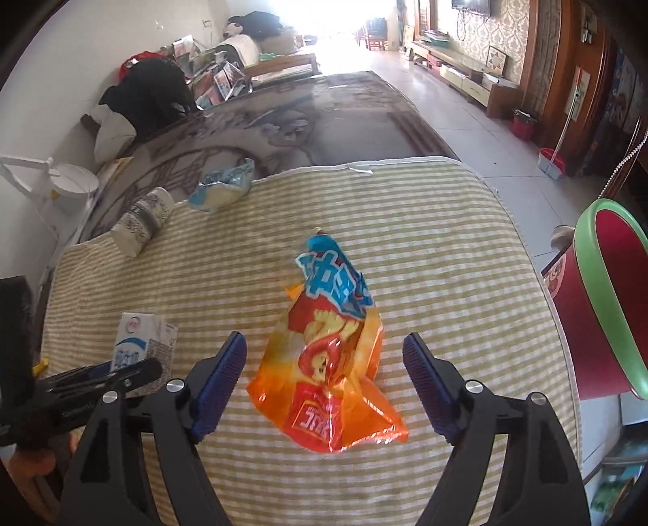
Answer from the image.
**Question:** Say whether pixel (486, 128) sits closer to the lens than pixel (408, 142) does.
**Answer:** No.

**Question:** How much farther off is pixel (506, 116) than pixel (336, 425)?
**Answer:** The gap is 143.5 cm.

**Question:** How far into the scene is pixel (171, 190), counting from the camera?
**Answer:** Pixel (171, 190) sits about 31.9 cm away.

